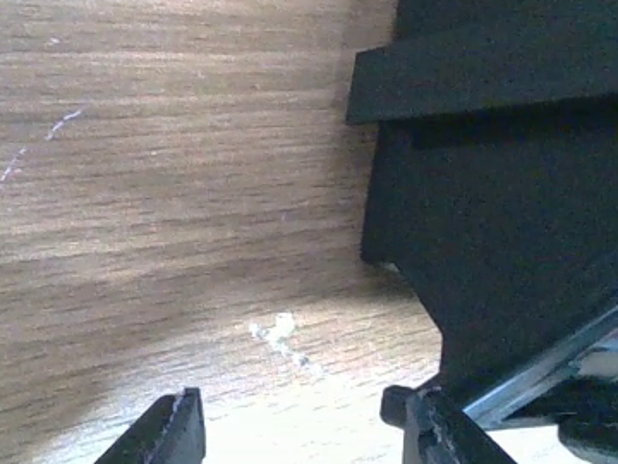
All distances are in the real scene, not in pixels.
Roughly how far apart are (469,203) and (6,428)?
0.255 feet

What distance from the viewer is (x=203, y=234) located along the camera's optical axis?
114mm

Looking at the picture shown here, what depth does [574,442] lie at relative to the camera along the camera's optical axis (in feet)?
0.384

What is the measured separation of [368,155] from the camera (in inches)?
5.30

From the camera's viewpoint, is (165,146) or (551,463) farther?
(551,463)

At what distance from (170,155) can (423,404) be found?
5.5 cm

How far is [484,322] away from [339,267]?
3.9 cm

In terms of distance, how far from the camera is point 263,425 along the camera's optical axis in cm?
12.3

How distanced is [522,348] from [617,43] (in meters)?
0.042

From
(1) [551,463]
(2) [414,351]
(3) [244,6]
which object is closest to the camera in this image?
(3) [244,6]

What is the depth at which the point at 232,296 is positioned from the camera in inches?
4.64

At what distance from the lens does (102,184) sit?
0.103m

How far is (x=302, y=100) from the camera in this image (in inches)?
4.90

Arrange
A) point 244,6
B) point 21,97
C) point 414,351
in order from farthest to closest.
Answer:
point 414,351
point 244,6
point 21,97

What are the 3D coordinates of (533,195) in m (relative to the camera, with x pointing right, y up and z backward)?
(0.033, 0.005, -0.099)

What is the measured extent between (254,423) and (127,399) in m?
0.025

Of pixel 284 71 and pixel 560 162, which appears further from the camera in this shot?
pixel 284 71

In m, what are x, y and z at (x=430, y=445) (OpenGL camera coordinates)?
(0.015, -0.027, -0.086)

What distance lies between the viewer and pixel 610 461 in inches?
4.50

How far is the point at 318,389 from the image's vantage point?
0.426 feet

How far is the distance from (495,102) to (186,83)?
0.050 meters

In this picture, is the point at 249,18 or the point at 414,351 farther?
the point at 414,351

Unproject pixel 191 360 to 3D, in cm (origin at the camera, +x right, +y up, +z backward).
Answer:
(-2.0, -2.1, -11.4)
